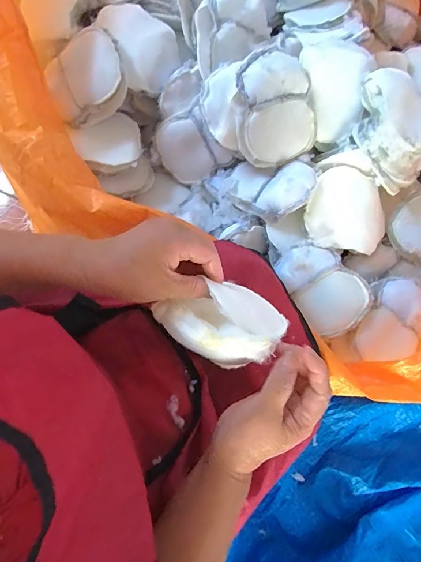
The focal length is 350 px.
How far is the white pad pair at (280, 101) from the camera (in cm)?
59.9
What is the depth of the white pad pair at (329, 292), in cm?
63.5
